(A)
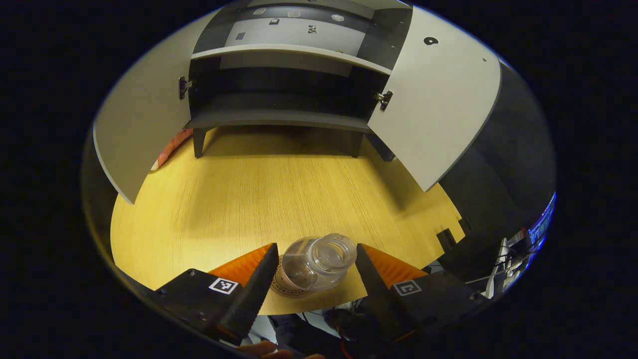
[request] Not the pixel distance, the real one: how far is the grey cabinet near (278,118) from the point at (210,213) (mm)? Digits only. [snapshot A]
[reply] 260
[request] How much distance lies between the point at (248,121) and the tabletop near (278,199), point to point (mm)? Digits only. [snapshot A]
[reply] 195
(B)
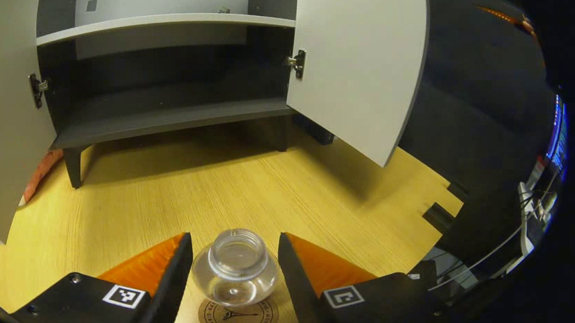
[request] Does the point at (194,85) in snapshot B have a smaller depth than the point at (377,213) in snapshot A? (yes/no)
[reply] No.
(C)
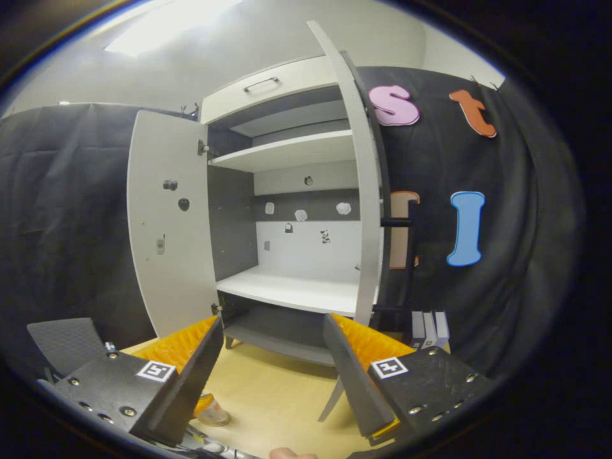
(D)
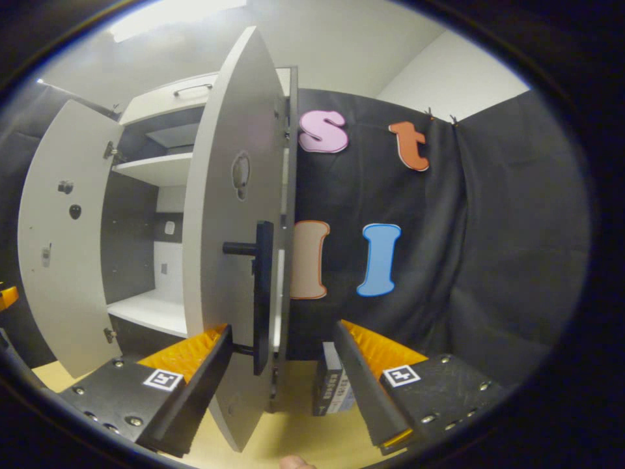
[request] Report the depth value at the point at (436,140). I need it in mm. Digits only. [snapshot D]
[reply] 723
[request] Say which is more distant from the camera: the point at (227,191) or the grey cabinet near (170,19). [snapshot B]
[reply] point at (227,191)
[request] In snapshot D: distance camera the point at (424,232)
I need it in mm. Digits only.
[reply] 744
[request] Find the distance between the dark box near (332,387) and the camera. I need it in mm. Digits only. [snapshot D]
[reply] 404
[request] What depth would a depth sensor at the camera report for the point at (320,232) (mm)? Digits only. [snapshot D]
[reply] 716
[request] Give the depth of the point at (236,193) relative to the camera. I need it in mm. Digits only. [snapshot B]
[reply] 373
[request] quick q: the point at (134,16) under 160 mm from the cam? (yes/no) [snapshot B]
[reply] No.
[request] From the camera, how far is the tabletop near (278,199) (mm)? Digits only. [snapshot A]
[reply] 317
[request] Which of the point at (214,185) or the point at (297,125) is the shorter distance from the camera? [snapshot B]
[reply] point at (214,185)
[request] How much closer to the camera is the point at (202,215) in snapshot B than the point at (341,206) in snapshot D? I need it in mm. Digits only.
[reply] 402
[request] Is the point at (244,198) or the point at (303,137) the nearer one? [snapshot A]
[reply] point at (244,198)
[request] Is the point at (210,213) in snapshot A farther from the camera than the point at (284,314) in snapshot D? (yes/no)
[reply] No.
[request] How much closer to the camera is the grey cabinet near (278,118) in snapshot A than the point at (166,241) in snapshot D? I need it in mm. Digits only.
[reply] 237
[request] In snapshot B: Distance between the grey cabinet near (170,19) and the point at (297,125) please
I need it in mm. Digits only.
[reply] 467
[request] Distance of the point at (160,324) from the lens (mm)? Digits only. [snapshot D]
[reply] 343
